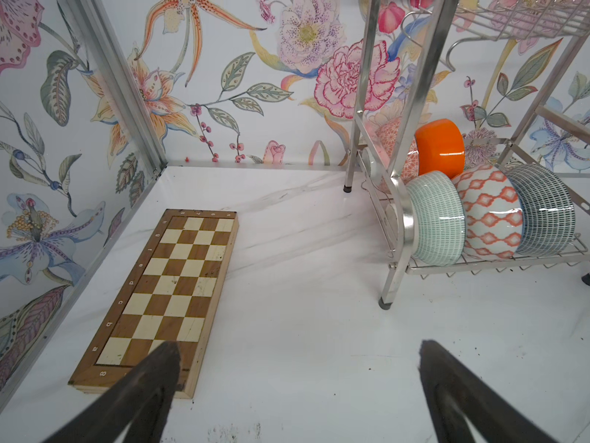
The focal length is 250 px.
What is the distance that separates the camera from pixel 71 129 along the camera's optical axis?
0.413 m

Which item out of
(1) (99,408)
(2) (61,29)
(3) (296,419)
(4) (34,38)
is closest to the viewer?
(1) (99,408)

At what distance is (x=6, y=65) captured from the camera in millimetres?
323

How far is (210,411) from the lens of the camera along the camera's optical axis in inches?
10.42

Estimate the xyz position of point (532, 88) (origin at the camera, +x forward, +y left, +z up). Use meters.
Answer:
(0.464, -0.460, 0.241)

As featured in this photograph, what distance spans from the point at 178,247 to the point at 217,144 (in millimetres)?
289

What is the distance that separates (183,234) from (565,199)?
47.9 cm

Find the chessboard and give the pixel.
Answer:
(169, 283)

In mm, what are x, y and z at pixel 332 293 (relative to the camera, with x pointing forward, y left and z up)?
(349, -53, -94)

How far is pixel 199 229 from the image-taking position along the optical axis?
391mm

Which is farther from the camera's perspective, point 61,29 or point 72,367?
point 61,29

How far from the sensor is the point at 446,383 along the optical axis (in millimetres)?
82

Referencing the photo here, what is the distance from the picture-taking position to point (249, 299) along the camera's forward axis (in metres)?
0.345

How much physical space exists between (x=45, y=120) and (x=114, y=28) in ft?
0.633

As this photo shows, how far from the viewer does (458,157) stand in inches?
13.29

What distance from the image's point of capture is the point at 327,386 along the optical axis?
27.6cm

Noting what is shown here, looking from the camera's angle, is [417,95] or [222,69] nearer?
[417,95]

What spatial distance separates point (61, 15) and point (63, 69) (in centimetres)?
7.4
